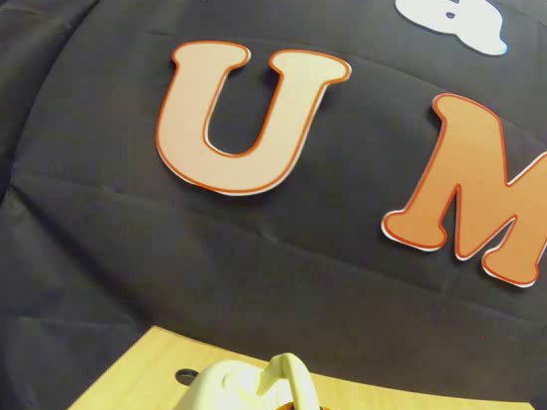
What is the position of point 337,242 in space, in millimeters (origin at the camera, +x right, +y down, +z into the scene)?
(120, 78, 585)

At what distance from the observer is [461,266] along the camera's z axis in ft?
1.813

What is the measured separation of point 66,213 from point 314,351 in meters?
0.698

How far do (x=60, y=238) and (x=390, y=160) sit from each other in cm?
76.5

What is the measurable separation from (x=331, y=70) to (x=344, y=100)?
0.070 meters

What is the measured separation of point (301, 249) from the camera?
0.598 metres

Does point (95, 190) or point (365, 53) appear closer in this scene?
point (365, 53)

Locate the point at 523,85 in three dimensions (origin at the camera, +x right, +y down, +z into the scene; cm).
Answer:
(49.9, -33.0, 47.4)

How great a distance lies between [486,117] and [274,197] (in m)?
0.451

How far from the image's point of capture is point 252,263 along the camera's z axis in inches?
24.40

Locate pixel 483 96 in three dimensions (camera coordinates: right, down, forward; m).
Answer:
(0.391, -0.270, 0.495)

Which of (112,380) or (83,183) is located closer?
(112,380)

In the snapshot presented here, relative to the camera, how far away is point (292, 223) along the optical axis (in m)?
0.592

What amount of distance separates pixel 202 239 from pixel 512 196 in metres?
0.638

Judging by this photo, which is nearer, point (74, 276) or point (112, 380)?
point (112, 380)

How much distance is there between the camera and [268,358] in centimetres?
65.9

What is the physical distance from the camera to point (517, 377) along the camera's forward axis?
54.6cm

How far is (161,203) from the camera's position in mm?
627

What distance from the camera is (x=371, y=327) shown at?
60.3 cm

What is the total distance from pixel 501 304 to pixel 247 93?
2.419 ft

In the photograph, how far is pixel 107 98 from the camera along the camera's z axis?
0.603m
